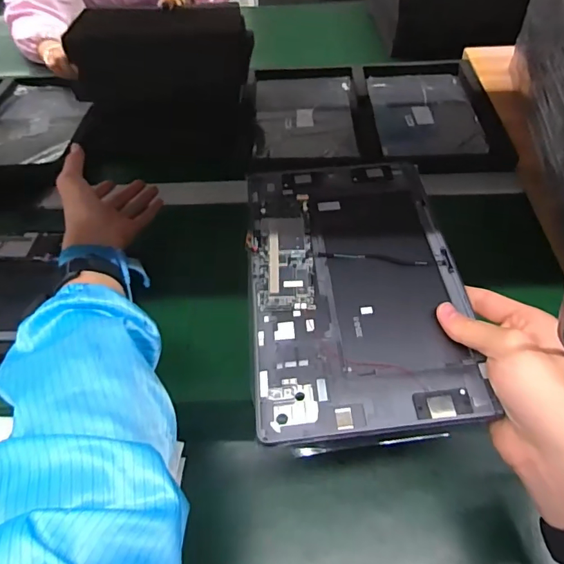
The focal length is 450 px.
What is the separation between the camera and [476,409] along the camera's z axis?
0.983ft

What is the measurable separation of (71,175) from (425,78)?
0.645 metres

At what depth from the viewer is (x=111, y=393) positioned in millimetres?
318

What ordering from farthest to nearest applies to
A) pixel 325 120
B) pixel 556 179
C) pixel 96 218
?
pixel 325 120
pixel 556 179
pixel 96 218

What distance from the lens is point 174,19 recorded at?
785 millimetres

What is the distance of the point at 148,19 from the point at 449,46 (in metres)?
0.578

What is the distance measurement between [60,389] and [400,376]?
0.226m

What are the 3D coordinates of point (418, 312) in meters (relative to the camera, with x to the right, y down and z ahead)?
(0.107, 0.023, 0.346)

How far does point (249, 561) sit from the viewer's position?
0.411 metres

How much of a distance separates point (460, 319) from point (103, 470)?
0.813 ft

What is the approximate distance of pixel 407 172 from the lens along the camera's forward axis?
430mm

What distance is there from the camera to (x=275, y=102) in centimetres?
77.5

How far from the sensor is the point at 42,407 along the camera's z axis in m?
0.304

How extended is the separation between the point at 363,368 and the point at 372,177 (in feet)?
0.658

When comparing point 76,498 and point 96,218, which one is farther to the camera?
point 96,218

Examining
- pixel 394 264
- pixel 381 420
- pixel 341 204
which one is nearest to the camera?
pixel 381 420

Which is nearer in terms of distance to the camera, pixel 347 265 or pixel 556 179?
pixel 347 265

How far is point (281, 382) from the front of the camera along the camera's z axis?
321 mm

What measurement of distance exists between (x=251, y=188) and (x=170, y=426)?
0.218 metres

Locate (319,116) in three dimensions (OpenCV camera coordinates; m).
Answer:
(0.065, -0.285, 0.741)

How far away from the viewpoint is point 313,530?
0.415m

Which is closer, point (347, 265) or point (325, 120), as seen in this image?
point (347, 265)

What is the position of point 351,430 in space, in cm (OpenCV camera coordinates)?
(4.6, 9.5, 30.0)
